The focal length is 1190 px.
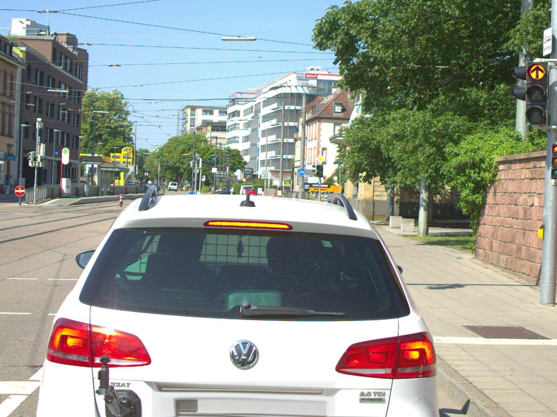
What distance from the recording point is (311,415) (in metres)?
4.62

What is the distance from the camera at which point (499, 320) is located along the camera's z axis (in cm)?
1386

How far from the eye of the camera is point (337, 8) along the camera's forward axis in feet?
94.6

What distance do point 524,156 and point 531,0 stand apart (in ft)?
26.6

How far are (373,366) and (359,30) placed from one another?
2439 centimetres

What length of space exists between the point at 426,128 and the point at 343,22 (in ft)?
40.7

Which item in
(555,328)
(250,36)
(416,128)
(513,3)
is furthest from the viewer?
(250,36)

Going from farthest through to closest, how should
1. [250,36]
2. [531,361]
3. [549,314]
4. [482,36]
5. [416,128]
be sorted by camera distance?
[250,36] → [416,128] → [482,36] → [549,314] → [531,361]

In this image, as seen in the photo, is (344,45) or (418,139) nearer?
(344,45)

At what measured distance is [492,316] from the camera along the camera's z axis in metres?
14.4

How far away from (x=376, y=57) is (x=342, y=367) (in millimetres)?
24579

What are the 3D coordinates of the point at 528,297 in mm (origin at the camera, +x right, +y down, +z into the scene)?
(3535, 1260, 16896)

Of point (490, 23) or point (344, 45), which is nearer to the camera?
point (490, 23)

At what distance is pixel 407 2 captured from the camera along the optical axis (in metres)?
26.3

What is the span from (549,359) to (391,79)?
66.5 feet

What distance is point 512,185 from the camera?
21636mm

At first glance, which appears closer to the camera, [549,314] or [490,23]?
[549,314]

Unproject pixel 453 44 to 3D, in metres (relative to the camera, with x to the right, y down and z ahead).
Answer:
(3.97, -3.71, 27.10)

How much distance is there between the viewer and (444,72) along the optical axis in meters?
30.2

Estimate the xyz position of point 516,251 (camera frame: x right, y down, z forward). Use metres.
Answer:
(4.20, 0.76, 21.09)

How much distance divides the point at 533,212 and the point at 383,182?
39.9 meters

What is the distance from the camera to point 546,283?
1870 cm

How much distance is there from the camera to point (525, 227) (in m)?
20.5
